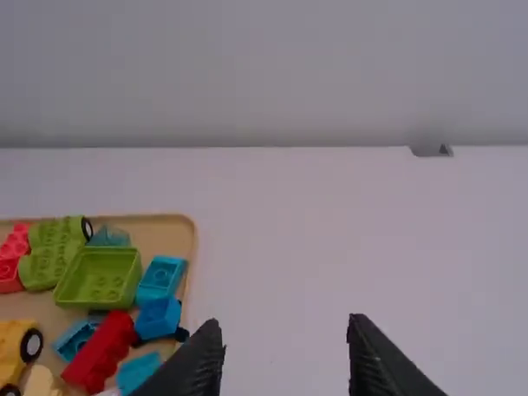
How far are the tips of the gripper jaws from the cyan block at column 160, row 280?
A. 507 mm
B. 157 mm
C. 912 mm
D. 282 mm
-> D
Does pointing the jaws straight at the red block at column 93, row 365 require an upward or a downward shift in the gripper camera image?
A. down
B. up
-> A
which way to nudge the arm for the green block at column 101, row 278, left or right
A. left
B. right
-> A
Relative to the hand, does the red block at column 93, row 365 fall on the left or right?
A. left
B. right
-> A
